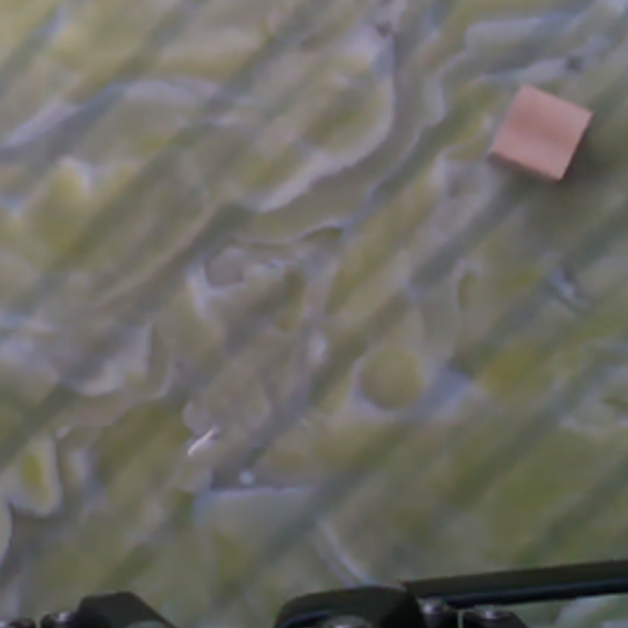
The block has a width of 0.03 meters.
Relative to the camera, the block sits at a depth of 0.43 meters.
